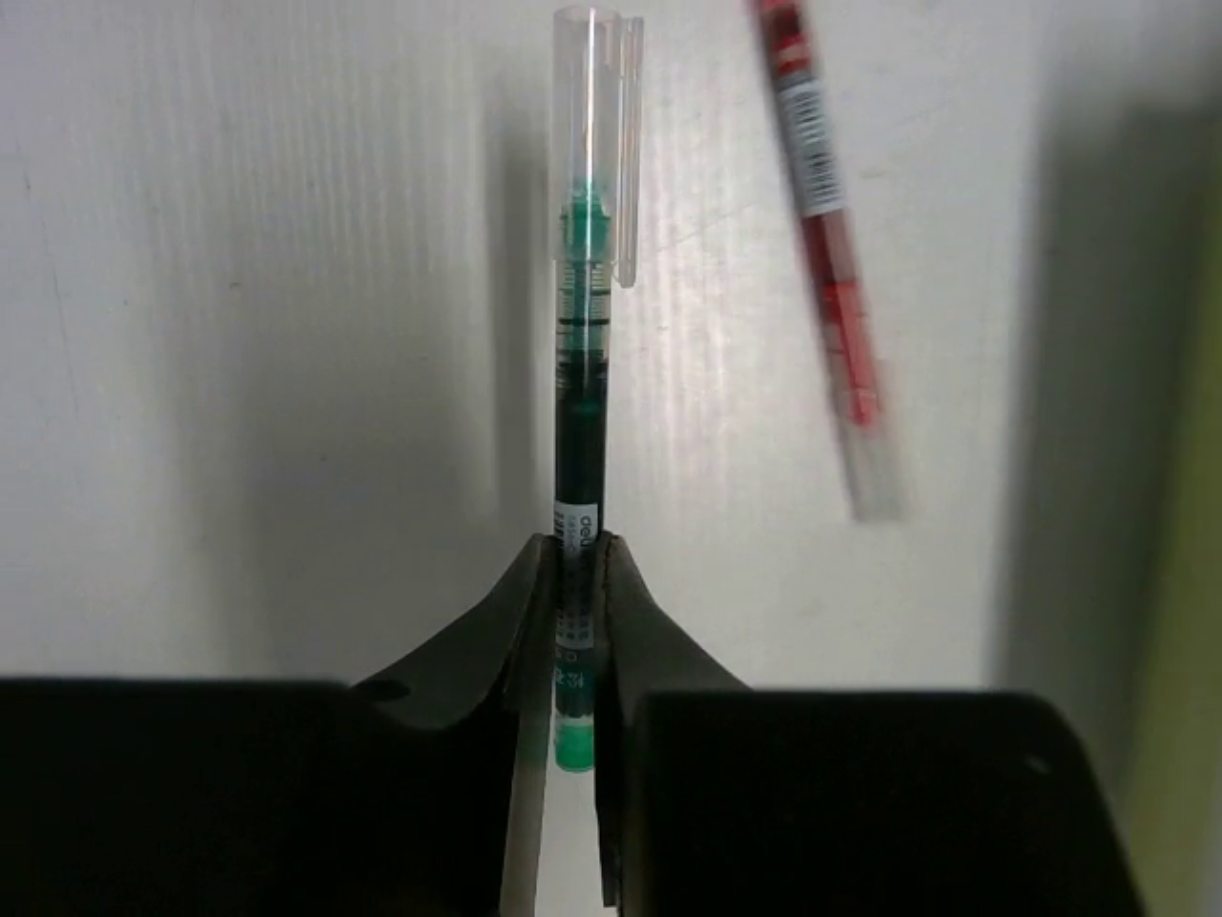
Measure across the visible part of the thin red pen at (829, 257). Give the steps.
Actual size ≈ 1.3 cm
Edge pixels: (805, 262), (852, 253)
Apparent size = √((852 − 805)² + (262 − 253)²) = 48 px
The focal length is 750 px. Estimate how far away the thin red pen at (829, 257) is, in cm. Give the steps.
Distance from the camera = focal length × actual size / apparent size = 750 × 1.3 / 48 = 20.3 cm
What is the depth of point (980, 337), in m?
0.205
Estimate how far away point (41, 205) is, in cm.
17.3
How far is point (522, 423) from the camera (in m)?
0.196
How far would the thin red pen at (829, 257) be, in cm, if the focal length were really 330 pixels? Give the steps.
Distance from the camera = focal length × actual size / apparent size = 330 × 1.3 / 48 = 8.9 cm
